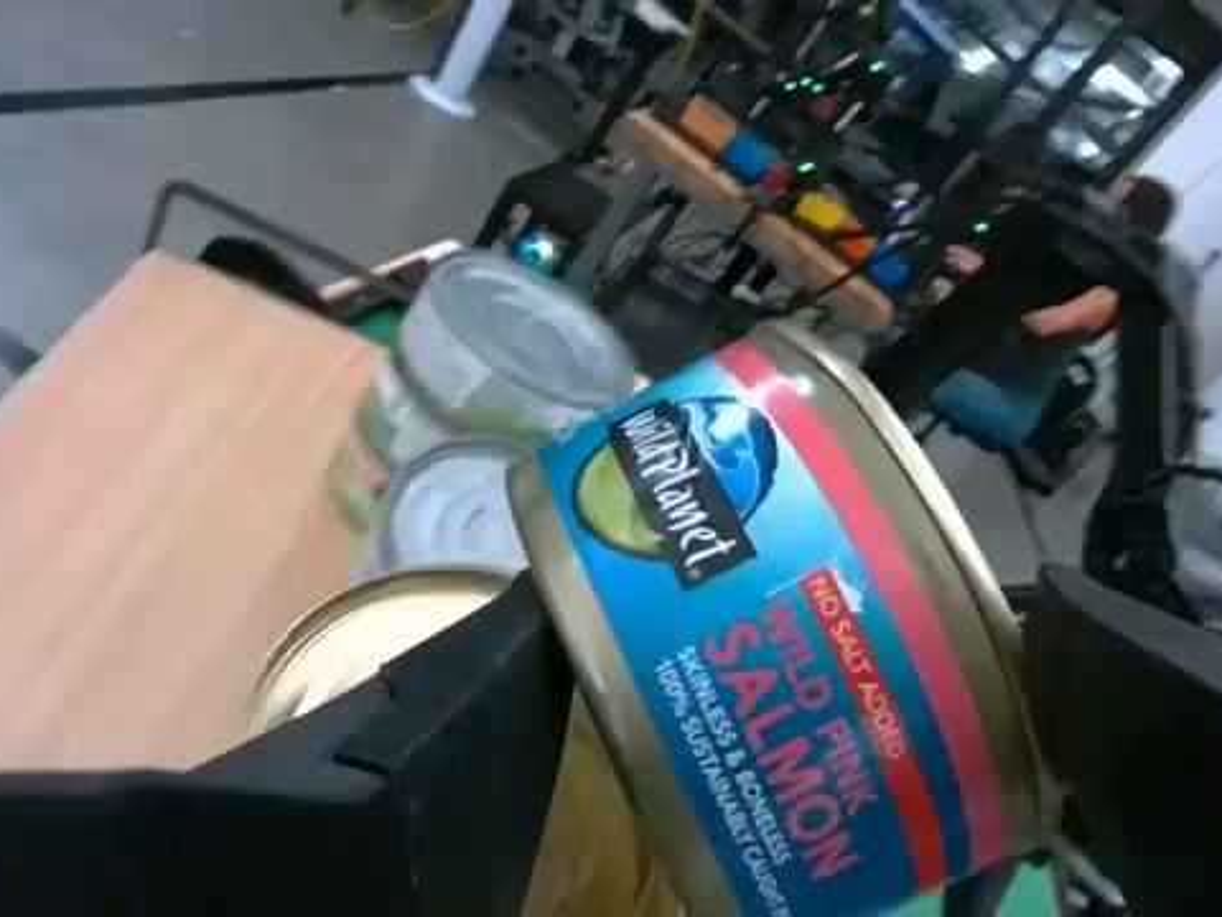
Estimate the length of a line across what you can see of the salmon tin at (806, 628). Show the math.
Real span ≈ 4.5 cm
Edges: (604, 722), (978, 549)
Span in the image = √((978 - 604)² + (722 - 549)²) = 412 px
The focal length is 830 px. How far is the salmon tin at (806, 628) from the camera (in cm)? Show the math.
Distance from the camera = focal length · real span / span in the image = 830 · 4.5 / 412 = 9.1 cm
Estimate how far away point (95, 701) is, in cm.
26.3
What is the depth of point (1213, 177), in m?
3.241
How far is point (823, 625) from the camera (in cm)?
8.9
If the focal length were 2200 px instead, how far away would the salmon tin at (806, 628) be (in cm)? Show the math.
Distance from the camera = focal length · real span / span in the image = 2200 · 4.5 / 412 = 24.0 cm
